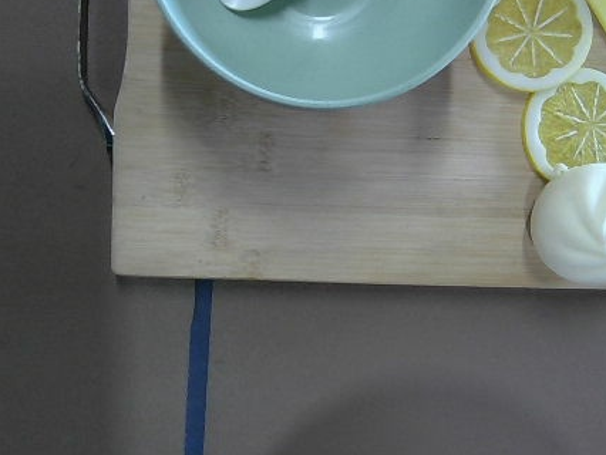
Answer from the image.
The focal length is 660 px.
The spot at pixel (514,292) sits 13 inches from the camera.
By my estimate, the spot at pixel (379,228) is 13 inches from the camera.
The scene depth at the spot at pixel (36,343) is 13 inches.
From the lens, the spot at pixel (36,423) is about 13 inches away.
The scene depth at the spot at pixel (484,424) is 14 inches.
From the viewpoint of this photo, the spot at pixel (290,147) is 12 inches away.
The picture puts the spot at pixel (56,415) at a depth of 13 inches.
